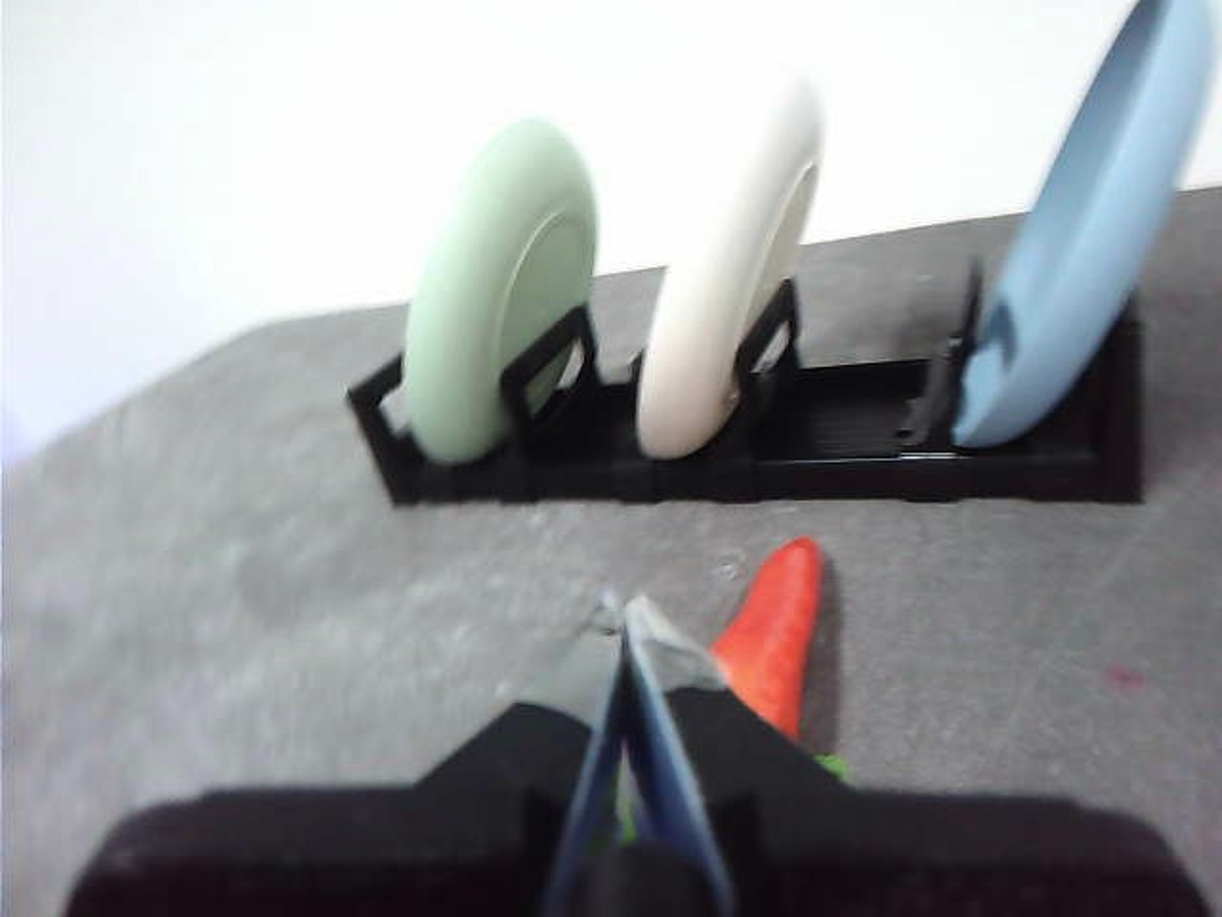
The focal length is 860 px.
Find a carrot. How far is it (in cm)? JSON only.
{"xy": [760, 648], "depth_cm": 29.3}
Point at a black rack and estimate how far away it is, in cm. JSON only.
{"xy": [860, 430], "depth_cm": 45.7}
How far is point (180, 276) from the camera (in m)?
1.063
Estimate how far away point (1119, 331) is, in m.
0.328
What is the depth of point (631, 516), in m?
0.450
